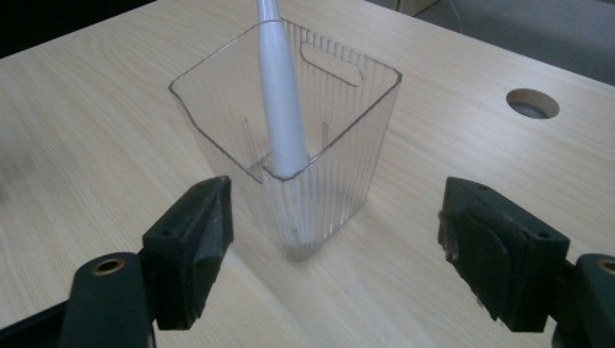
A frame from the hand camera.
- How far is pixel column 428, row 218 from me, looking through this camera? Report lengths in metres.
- About 0.246 metres.
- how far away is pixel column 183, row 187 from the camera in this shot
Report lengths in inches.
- About 10.8 inches.
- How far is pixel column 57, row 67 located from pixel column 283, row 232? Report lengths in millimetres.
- About 406 millimetres.
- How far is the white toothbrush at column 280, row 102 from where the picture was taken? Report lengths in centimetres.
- About 20.0 centimetres.
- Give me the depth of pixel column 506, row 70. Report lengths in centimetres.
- About 36.1 centimetres.
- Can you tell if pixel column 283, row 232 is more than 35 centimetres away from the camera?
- No.
